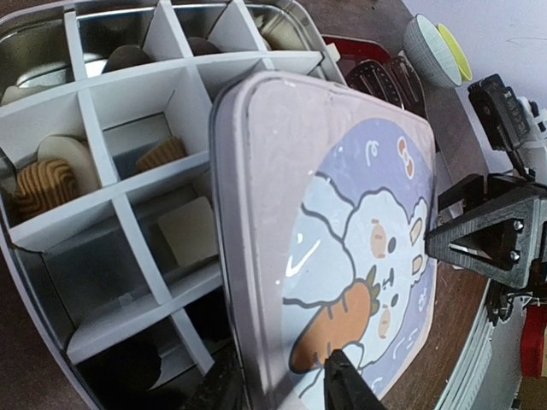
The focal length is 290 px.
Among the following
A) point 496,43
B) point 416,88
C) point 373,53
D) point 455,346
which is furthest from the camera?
point 496,43

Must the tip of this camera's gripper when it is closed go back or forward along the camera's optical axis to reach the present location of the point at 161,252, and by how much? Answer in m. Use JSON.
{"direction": "forward", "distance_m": 0.045}

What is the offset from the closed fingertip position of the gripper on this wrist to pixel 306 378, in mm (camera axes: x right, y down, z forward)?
(8, 8, 1)

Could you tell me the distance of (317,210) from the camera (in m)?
0.10

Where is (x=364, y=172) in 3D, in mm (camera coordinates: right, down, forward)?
(35, -17, 118)

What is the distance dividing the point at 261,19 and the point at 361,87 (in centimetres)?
11.1

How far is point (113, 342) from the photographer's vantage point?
0.255 feet

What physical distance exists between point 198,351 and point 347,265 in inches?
2.57

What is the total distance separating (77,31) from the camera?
84 mm

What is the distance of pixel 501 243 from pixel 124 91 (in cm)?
25.0

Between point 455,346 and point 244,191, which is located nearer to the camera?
point 244,191

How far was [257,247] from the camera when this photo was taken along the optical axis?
8.0cm

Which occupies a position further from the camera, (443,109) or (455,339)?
(443,109)

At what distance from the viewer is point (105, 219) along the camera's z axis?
12.7cm

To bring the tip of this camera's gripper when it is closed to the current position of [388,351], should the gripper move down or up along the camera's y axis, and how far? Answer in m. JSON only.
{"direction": "down", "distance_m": 0.024}

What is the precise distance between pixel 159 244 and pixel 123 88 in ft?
0.26

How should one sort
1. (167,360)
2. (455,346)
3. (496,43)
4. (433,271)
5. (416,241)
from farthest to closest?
1. (496,43)
2. (455,346)
3. (433,271)
4. (416,241)
5. (167,360)

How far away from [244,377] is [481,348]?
45.8 centimetres

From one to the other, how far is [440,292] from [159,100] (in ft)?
1.08

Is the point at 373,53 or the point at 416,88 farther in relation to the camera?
the point at 373,53

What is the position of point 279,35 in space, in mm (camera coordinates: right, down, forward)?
(-1, -116, 163)

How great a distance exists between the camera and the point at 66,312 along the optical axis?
10.8cm

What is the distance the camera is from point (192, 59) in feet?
0.37

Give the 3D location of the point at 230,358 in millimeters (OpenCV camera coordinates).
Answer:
(-16, 47, 84)

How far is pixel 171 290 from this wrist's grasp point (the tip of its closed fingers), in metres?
0.05

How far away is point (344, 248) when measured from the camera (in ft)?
0.35

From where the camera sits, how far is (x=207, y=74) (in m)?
0.12
